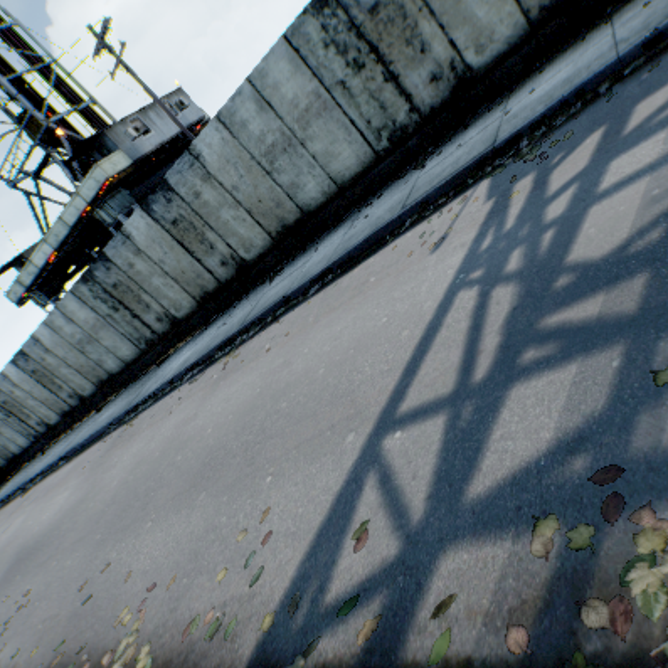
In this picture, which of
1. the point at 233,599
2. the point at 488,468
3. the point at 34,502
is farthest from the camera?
the point at 34,502

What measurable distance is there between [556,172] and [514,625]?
5.09 m

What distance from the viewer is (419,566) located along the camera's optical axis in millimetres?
2956

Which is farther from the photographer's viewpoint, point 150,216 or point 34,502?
point 34,502

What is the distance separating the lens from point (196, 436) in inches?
343

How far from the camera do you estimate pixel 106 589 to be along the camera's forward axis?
21.1 ft

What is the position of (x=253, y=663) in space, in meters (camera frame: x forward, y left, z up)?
(3.40, 0.52, -2.15)

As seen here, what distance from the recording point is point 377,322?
257 inches

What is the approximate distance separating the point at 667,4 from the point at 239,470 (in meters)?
7.90

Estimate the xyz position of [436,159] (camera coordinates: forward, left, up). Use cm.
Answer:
(1021, -196, 323)

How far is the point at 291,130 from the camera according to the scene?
476 inches

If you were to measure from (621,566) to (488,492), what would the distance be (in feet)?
3.12

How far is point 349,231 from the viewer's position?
11178 mm

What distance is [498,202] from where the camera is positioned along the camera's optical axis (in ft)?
21.5

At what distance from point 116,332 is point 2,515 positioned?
8.45 metres

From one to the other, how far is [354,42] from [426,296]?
6.85 meters

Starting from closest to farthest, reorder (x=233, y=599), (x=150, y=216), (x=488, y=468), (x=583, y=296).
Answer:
(x=488, y=468) → (x=583, y=296) → (x=233, y=599) → (x=150, y=216)

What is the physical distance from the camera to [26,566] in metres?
10.7

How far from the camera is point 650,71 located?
20.2 feet

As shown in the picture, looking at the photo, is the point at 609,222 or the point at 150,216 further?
the point at 150,216

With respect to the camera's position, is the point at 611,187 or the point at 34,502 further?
the point at 34,502

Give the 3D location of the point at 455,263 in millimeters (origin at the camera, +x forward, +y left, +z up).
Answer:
(6113, -1399, 786)

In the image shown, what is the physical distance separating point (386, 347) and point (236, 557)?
2541mm
